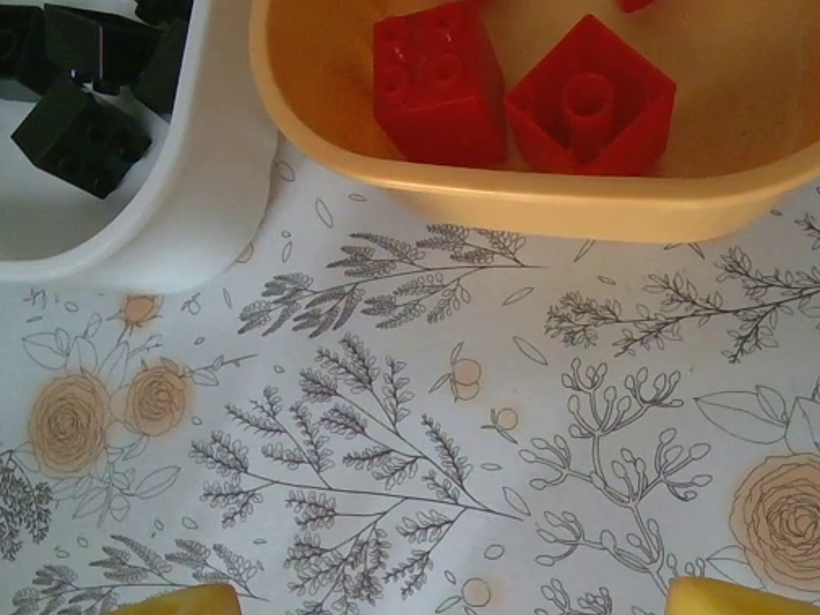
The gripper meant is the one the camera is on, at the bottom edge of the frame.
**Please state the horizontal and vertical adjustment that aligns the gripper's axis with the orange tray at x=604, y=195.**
3.4 cm to the right / 4.9 cm up

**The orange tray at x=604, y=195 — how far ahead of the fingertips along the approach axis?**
7.1 cm

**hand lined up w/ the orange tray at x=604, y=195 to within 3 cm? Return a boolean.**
false

